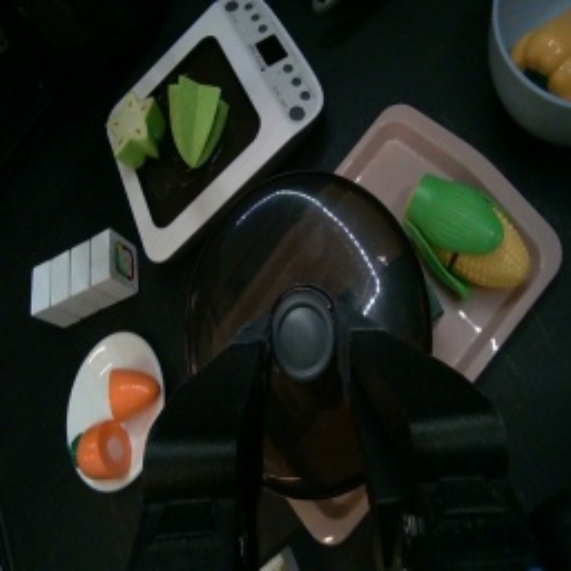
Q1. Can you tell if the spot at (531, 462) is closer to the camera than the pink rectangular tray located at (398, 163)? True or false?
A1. True.

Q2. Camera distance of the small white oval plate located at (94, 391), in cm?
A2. ~32.5 centimetres.

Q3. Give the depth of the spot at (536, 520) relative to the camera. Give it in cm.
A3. ~20.9 centimetres.

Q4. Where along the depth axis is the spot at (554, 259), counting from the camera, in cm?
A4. ~22.7 centimetres.

